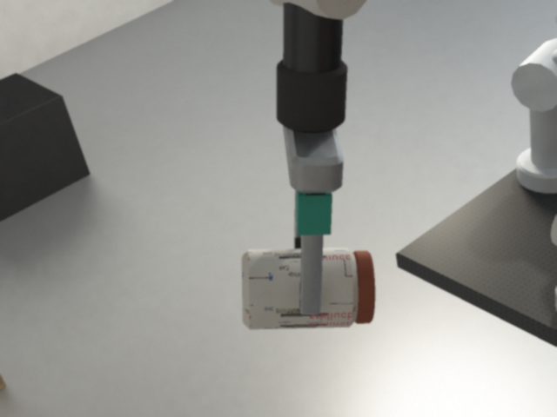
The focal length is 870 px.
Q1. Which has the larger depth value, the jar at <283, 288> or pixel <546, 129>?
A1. Pixel <546, 129>

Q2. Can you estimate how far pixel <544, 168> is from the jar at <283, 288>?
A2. 2.5 ft

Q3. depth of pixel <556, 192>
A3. 4.5 ft

